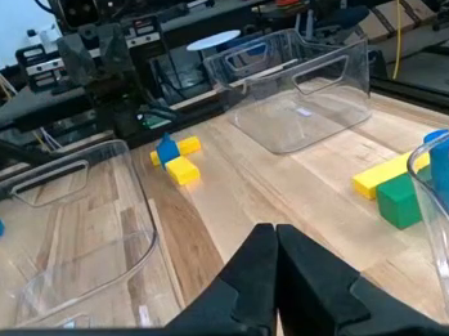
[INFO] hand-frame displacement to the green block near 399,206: Right: 11.9 centimeters, down: 9.3 centimeters and forward: 21.6 centimeters
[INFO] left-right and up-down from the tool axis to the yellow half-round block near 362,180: Right: 10.8 centimeters and down: 9.9 centimeters
